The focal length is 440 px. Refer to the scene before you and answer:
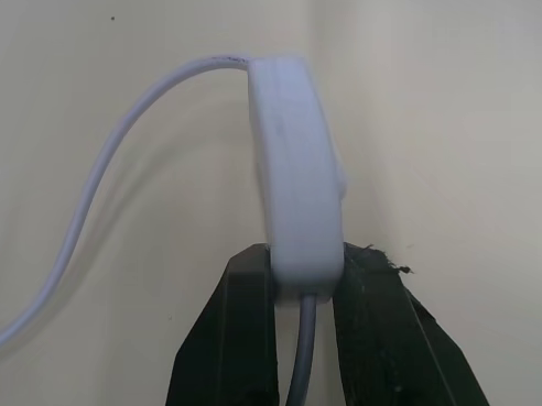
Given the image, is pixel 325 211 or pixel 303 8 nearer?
pixel 325 211

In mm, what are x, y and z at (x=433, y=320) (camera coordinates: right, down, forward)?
(26, 19, 69)

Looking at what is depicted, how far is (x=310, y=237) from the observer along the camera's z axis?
78mm

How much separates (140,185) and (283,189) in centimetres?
8.2

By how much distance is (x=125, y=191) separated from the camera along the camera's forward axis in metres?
0.149

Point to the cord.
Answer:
(82, 217)

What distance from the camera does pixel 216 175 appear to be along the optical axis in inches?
5.65

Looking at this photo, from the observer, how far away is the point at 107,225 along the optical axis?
14.5cm

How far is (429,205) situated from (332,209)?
56 mm

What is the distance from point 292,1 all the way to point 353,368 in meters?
0.149

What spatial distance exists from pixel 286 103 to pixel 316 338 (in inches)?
2.31

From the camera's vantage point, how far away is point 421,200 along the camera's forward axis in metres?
0.127

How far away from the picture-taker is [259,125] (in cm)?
9.1

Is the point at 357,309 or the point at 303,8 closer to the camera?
the point at 357,309

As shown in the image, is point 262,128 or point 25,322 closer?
point 262,128

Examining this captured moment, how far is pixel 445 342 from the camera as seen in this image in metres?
0.066

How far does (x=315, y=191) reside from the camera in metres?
0.082

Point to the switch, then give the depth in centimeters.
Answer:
[296,188], 8.2 centimeters

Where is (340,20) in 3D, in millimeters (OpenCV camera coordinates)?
(26, -69, 167)
